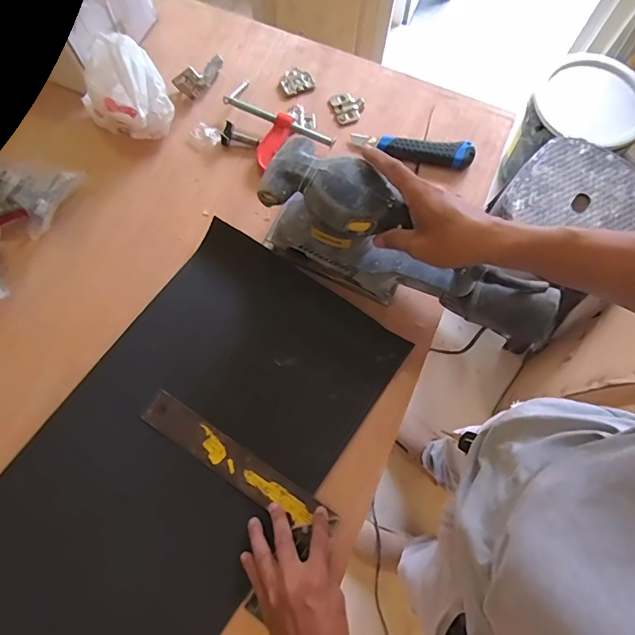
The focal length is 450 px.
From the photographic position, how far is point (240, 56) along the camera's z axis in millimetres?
676

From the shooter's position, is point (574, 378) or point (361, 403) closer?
point (361, 403)

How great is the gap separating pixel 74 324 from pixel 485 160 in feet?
2.007

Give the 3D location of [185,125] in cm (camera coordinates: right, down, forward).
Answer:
(-18.7, -27.2, 63.2)

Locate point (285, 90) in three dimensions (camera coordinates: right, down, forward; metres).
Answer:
(-0.047, -0.334, 0.656)

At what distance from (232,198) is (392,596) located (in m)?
1.011

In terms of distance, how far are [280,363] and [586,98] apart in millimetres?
1275

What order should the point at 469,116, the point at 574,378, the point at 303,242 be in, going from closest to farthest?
the point at 303,242, the point at 469,116, the point at 574,378

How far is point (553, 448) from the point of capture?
44.6cm

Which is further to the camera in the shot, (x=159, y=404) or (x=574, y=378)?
(x=574, y=378)

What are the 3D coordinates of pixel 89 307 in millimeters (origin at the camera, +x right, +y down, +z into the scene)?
(-302, -14, 591)

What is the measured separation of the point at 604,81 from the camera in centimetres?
122.1

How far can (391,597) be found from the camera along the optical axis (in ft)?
3.563

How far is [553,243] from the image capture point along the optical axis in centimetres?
36.4

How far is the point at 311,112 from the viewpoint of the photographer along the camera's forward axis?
25.76 inches

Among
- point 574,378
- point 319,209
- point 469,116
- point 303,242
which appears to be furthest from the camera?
point 574,378

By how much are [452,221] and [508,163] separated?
4.004 ft

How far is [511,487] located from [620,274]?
0.233m

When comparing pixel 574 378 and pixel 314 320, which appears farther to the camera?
pixel 574 378

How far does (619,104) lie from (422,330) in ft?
3.787

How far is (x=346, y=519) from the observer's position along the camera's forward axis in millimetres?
500

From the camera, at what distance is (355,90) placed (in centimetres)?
66.2

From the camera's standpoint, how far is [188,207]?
2.000ft
